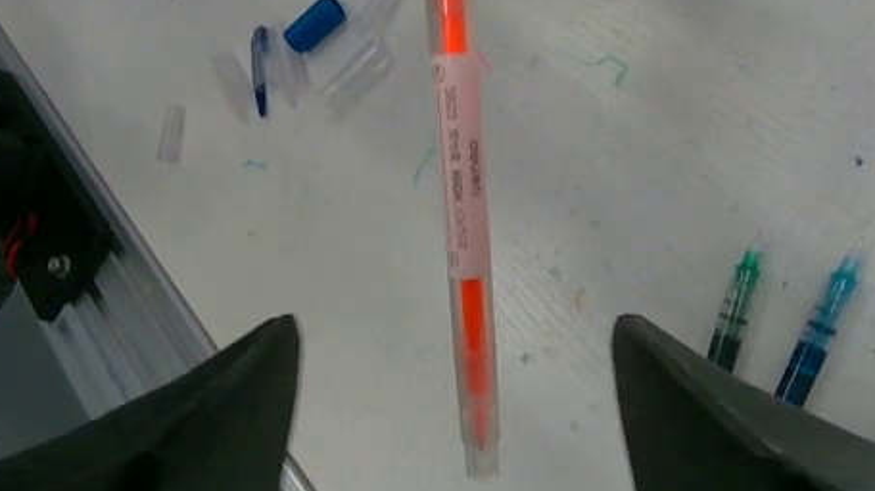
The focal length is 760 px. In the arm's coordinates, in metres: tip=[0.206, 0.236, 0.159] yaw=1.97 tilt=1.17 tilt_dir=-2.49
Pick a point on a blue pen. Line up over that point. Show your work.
Blue pen: at (806, 357)
Going straight down, the gripper lands at: (665, 328)
Error right in the image ≈ 0.047 m
Error up in the image ≈ -0.011 m
Image right, in the arm's axes = (cos(yaw), sin(yaw)) = (cos(1.97), sin(1.97)) = (-0.389, 0.921)
Image up, in the arm's axes = (-sin(yaw), cos(yaw)) = (-0.921, -0.389)
Move = error right × image right + error up × image up = 0.047 × (-0.389, 0.921) + (-0.011) × (-0.921, -0.389) = (-0.008, 0.048) m
New position = tip + move = (0.206, 0.236) + (-0.008, 0.048) = (0.198, 0.284) m
Length of the move = √((-0.008)² + 0.048²) = 0.049 m
Lined up before moving (within 0.02 m)? 0.049 ≥ 0.02, so no
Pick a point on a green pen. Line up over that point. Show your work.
Green pen: at (730, 325)
Going straight down, the gripper lands at: (665, 328)
Error right in the image ≈ 0.024 m
Error up in the image ≈ 0.000 m
Image right, in the arm's axes = (cos(yaw), sin(yaw)) = (cos(1.97), sin(1.97)) = (-0.389, 0.921)
Image up, in the arm's axes = (-sin(yaw), cos(yaw)) = (-0.921, -0.389)
Move = error right × image right + error up × image up = 0.024 × (-0.389, 0.921) + 0.000 × (-0.921, -0.389) = (-0.009, 0.022) m
New position = tip + move = (0.206, 0.236) + (-0.009, 0.022) = (0.197, 0.258) m
Length of the move = √((-0.009)² + 0.022²) = 0.024 m
Lined up before moving (within 0.02 m)? 0.024 ≥ 0.02, so no
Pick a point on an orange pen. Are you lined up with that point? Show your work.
Orange pen: at (457, 60)
Going straight down, the gripper lands at: (665, 328)
Error right in the image ≈ 0.008 m, ignoring height (the point only appears left of the landing spot because of the viewpoint)
Error up in the image ≈ 0.042 m
Image right, in the arm's axes = (cos(yaw), sin(yaw)) = (cos(1.97), sin(1.97)) = (-0.389, 0.921)
Image up, in the arm's axes = (-sin(yaw), cos(yaw)) = (-0.921, -0.389)
Move = error right × image right + error up × image up = 0.008 × (-0.389, 0.921) + 0.042 × (-0.921, -0.389) = (-0.042, -0.009) m
New position = tip + move = (0.206, 0.236) + (-0.042, -0.009) = (0.164, 0.227) m
Length of the move = √((-0.042)² + (-0.009)²) = 0.043 m
Lined up (within 0.02 m)? 0.043 ≥ 0.02, so no
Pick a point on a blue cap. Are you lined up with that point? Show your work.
Blue cap: at (321, 18)
Going straight down, the gripper lands at: (665, 328)
Error right in the image ≈ -0.162 m
Error up in the image ≈ 0.157 m
Image right, in the arm's axes = (cos(yaw), sin(yaw)) = (cos(1.97), sin(1.97)) = (-0.389, 0.921)
Image up, in the arm's axes = (-sin(yaw), cos(yaw)) = (-0.921, -0.389)
Move = error right × image right + error up × image up = -0.162 × (-0.389, 0.921) + 0.157 × (-0.921, -0.389) = (-0.082, -0.210) m
New position = tip + move = (0.206, 0.236) + (-0.082, -0.210) = (0.124, 0.026) m
Length of the move = √((-0.082)² + (-0.210)²) = 0.225 m
Lined up (within 0.02 m)? 0.225 ≥ 0.02, so no
